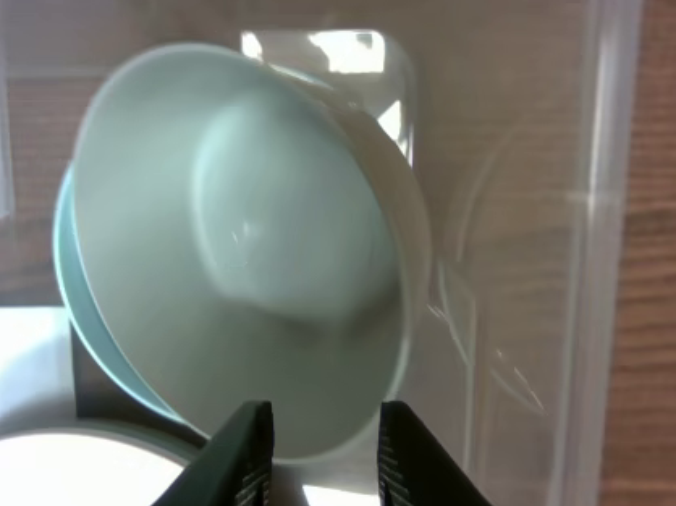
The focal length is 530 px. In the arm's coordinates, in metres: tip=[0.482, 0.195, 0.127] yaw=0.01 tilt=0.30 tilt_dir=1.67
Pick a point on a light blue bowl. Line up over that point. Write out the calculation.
Light blue bowl: pixel (81, 306)
Going straight down, the gripper lands at: (325, 289)
Error right in the picture ~ -0.079 m
Error up in the picture ~ 0.003 m
Picture right, in the arm's axes = (cos(yaw), sin(yaw)) = (cos(0.01), sin(0.01)) = (1.000, 0.010)
Picture up, in the arm's axes = (-sin(yaw), cos(yaw)) = (-0.010, 1.000)
Move = error right * picture right + error up * picture up = -0.079 * (1.000, 0.010) + 0.003 * (-0.010, 1.000) = (-0.079, 0.002) m
Target = tip + move = (0.482, 0.195) + (-0.079, 0.002) = (0.403, 0.197) m
Distance to move = sqrt((-0.079)**2 + 0.002**2) = 0.079 m
Lined up already (within 0.02 m)? 0.079 >= 0.02, so no
